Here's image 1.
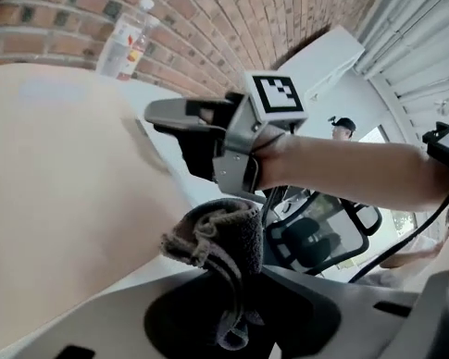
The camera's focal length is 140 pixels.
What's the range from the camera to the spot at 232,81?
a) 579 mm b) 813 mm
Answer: b) 813 mm
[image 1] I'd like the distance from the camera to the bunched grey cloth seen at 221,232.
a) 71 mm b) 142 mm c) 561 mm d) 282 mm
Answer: a) 71 mm
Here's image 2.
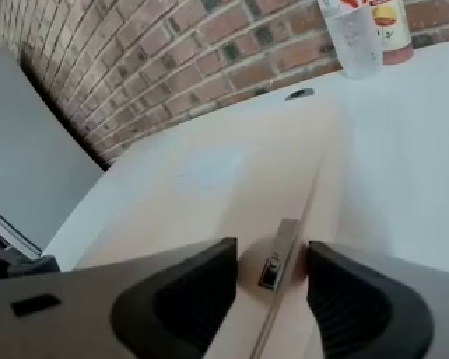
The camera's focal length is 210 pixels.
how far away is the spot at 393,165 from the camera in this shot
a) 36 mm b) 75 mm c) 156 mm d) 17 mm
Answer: c) 156 mm
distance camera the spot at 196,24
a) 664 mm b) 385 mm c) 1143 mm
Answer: b) 385 mm
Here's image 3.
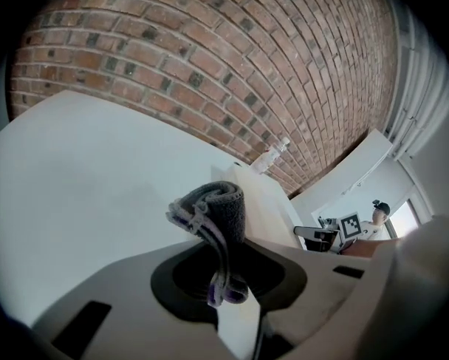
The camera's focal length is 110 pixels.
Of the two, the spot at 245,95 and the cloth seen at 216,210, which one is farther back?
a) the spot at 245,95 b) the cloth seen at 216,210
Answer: a) the spot at 245,95
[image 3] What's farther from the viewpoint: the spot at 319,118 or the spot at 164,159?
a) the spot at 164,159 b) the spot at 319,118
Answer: b) the spot at 319,118
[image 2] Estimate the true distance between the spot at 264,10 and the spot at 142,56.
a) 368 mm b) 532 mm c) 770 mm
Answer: a) 368 mm
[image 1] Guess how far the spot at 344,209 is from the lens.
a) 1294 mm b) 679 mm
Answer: b) 679 mm
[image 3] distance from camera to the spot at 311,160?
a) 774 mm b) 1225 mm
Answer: a) 774 mm
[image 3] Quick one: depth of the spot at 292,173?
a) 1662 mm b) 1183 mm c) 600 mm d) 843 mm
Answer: d) 843 mm
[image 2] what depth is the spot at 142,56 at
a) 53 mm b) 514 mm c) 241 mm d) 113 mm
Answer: b) 514 mm
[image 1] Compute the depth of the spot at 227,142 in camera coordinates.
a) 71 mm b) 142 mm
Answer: b) 142 mm
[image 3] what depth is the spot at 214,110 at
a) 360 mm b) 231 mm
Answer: a) 360 mm
